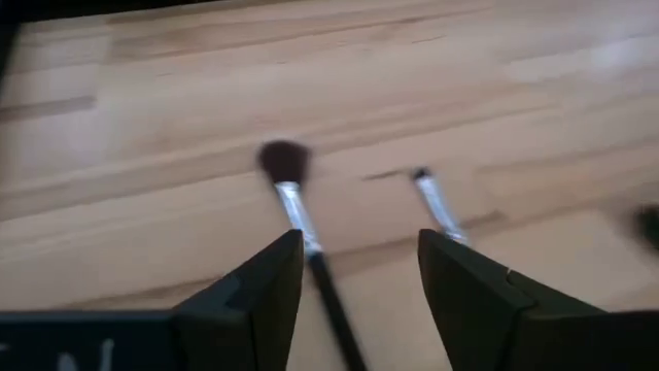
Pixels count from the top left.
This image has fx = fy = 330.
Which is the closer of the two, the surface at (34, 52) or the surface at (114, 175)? the surface at (114, 175)
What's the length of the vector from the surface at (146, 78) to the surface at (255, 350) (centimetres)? approx. 22.2 cm
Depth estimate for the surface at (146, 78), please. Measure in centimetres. approx. 22.3 cm
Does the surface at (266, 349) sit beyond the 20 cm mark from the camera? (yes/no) no
